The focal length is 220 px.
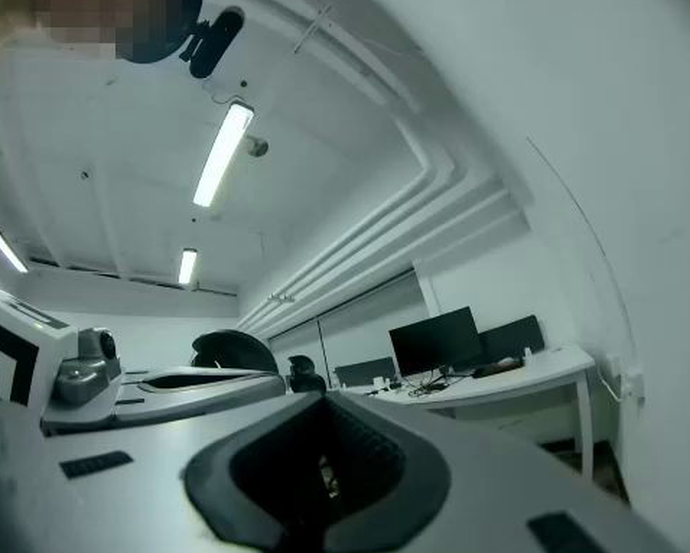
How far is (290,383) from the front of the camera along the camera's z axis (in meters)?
1.75

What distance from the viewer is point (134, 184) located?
187.5 centimetres

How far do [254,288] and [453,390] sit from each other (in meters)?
3.81

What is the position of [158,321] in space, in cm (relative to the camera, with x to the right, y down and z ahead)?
(-363.5, 85.9, 332.7)

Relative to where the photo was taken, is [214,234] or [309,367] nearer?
[309,367]

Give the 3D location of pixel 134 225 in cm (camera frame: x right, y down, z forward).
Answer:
(-311.8, -80.4, 238.9)

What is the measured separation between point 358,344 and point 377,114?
2.63 metres

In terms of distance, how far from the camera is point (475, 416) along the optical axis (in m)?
1.36

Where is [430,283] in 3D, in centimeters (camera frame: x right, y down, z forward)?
(76.7, 6.1, 190.1)

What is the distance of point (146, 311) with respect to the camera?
322.5cm

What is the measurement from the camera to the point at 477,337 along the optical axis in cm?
142.0

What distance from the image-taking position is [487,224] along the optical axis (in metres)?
1.64

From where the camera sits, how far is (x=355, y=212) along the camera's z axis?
2466 millimetres

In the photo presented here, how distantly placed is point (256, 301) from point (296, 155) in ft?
8.96

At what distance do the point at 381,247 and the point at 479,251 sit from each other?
87.0 centimetres

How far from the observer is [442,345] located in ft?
4.96

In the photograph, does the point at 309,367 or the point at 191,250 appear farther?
the point at 191,250

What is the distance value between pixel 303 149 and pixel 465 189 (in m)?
1.71

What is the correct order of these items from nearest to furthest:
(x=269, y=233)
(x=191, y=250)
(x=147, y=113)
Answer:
(x=147, y=113) → (x=191, y=250) → (x=269, y=233)

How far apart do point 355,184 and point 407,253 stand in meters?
1.10

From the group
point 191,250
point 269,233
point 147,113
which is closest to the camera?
point 147,113

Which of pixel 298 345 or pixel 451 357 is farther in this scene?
pixel 298 345

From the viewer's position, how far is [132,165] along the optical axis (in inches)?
65.61
